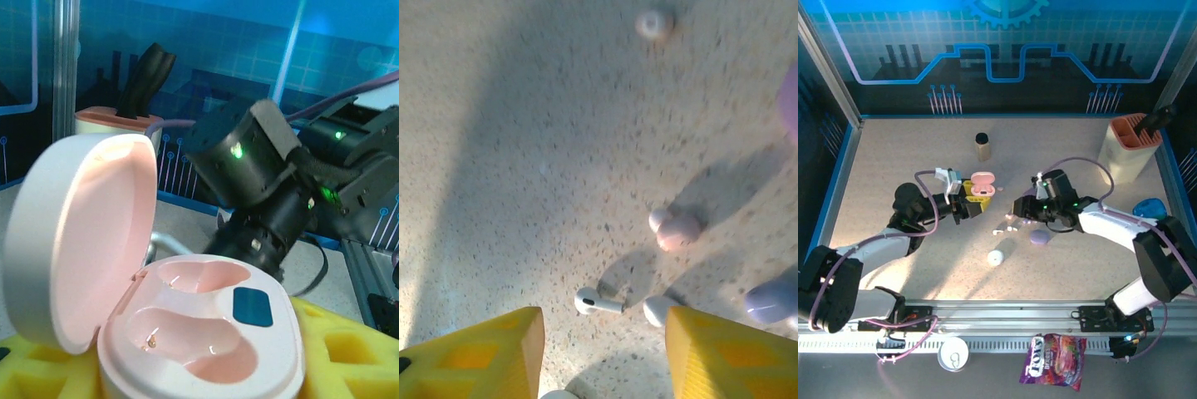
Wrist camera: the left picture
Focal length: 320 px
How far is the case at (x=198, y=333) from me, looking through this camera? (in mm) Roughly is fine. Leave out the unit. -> 63
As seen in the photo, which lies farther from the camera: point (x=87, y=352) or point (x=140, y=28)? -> point (x=140, y=28)
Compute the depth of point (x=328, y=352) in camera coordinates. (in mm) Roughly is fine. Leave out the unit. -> 61
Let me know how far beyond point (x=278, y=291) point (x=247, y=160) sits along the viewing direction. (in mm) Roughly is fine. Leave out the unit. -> 135
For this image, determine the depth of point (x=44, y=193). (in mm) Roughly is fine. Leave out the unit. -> 46
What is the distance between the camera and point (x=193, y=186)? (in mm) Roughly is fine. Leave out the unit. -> 799
